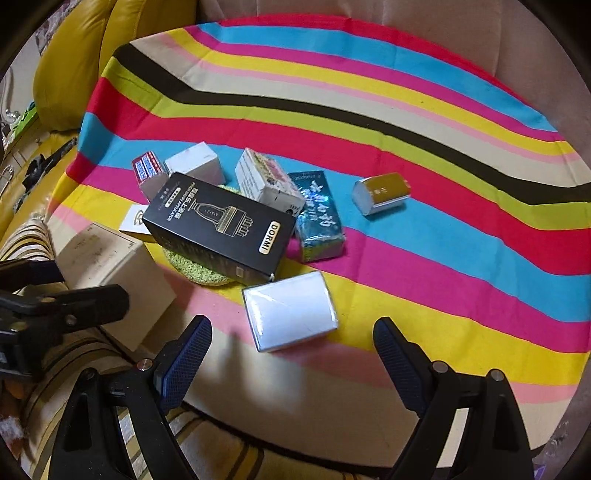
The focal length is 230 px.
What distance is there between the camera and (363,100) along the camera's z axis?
28.8cm

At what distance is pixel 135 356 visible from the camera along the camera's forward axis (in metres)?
0.130

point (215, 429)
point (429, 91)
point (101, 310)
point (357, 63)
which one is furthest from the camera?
point (357, 63)

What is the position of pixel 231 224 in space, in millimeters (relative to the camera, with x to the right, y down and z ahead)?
(-31, -16, 114)

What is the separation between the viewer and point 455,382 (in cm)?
5.4

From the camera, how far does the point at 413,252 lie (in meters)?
0.169

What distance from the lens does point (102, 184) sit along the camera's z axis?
0.729 feet

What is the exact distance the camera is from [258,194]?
0.133m

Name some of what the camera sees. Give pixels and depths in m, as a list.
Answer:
- white wrapped box [290, 310]: 0.110 m
- black DORMI box [218, 225]: 0.112 m

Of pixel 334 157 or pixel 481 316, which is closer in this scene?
pixel 481 316

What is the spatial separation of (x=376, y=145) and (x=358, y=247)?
0.495ft

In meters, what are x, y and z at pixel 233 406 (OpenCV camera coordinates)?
(-0.037, 0.098, 0.119)

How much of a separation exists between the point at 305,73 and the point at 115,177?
35.6 cm

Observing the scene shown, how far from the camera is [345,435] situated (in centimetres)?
10.9

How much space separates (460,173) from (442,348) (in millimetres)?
225

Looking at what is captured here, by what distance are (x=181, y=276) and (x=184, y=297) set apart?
0.017 metres

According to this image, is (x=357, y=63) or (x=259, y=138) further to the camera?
(x=357, y=63)

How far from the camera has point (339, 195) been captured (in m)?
0.195
